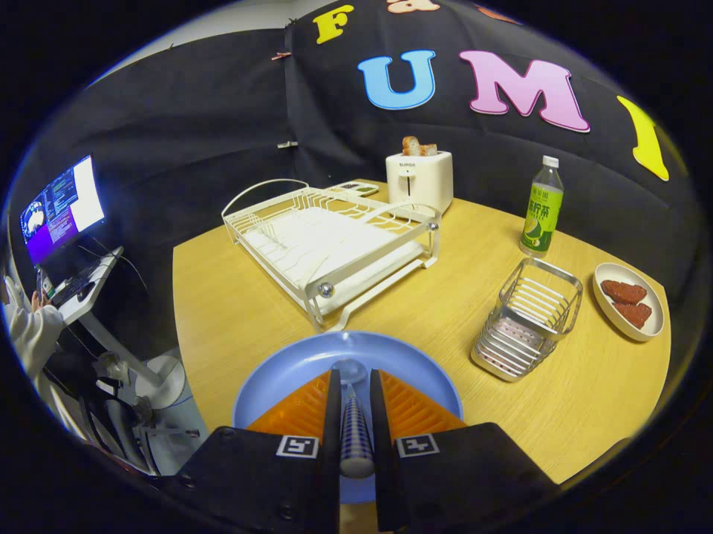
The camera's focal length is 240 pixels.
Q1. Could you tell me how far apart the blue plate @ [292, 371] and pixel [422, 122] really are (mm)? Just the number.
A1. 808

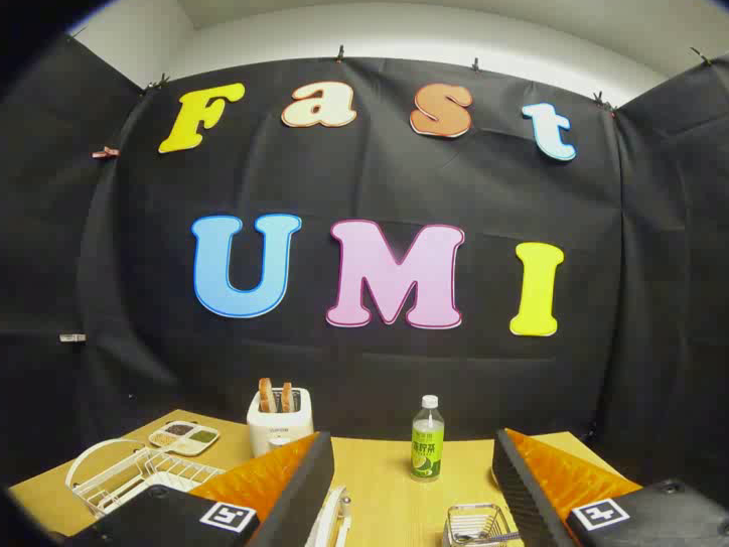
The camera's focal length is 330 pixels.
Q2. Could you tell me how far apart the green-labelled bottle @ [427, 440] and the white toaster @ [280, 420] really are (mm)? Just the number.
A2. 263

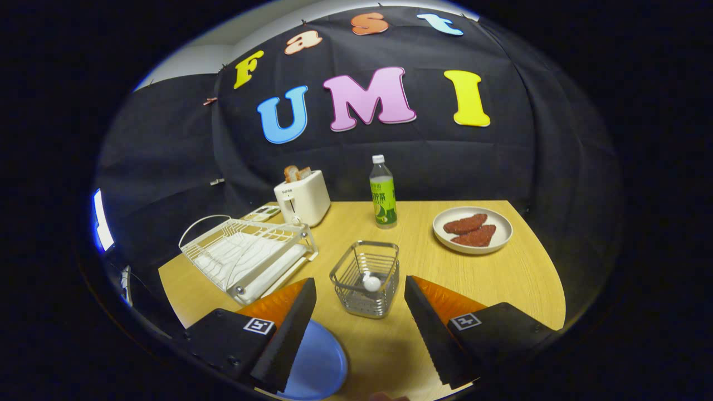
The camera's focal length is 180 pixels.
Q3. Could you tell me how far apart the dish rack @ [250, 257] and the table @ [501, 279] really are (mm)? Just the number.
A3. 570

